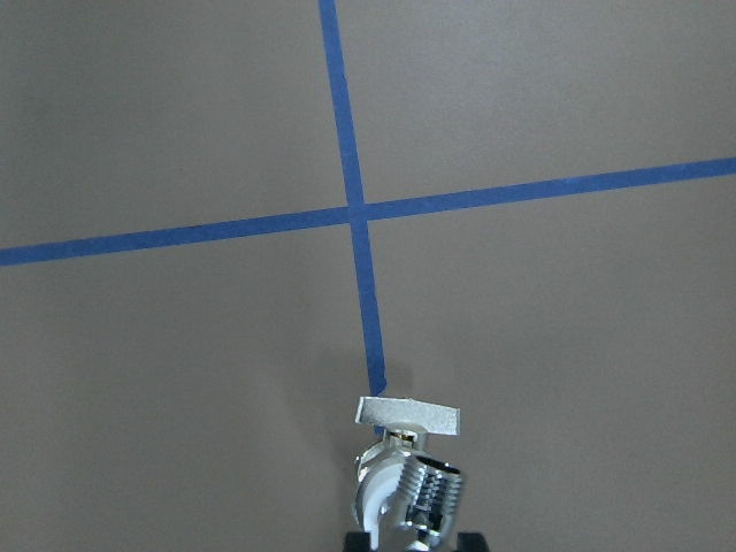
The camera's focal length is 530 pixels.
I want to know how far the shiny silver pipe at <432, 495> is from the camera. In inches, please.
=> 6.7 in.
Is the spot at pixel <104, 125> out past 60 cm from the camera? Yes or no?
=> No.
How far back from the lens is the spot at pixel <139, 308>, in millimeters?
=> 299 mm.
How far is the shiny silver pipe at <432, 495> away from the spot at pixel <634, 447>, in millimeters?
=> 180 mm.
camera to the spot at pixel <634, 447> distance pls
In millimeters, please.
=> 294 mm.
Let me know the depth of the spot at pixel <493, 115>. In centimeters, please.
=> 31.3 cm.
